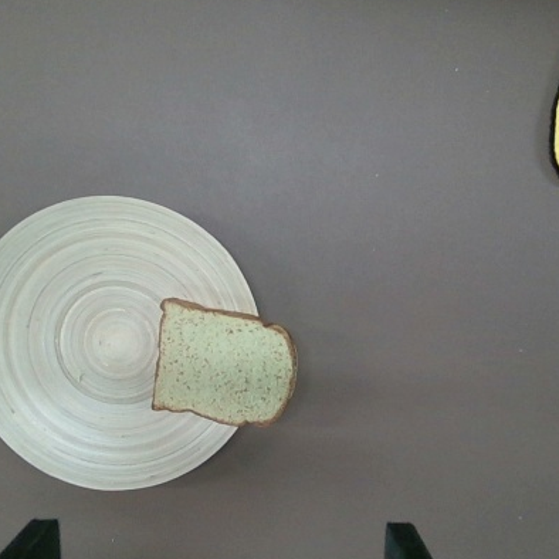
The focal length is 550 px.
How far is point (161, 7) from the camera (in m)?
0.54
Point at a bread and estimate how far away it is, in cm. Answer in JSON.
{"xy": [224, 362], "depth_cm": 53.9}
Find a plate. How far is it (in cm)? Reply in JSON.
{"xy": [61, 319], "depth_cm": 57.1}
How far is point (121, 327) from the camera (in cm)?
57.7
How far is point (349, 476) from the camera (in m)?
0.61
